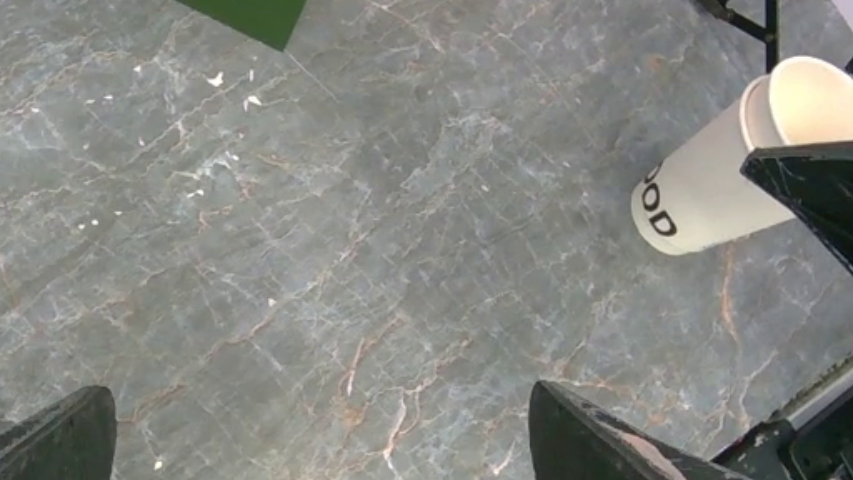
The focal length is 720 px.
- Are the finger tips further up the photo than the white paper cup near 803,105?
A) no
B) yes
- A) no
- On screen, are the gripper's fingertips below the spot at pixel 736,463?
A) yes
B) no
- B) no
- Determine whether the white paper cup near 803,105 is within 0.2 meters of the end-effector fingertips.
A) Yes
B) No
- B) No
